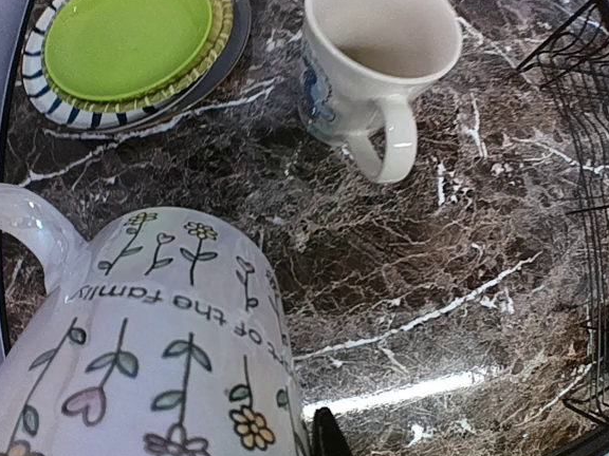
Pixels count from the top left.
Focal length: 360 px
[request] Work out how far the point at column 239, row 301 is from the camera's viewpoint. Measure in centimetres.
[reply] 9
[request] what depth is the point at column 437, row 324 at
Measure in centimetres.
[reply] 30
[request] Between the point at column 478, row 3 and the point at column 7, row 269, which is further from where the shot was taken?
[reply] point at column 478, row 3
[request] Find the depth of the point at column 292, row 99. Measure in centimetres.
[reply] 31
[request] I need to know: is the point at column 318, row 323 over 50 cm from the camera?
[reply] No
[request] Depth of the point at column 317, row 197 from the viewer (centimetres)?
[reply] 30
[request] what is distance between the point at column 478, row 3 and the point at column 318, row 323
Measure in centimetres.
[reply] 41
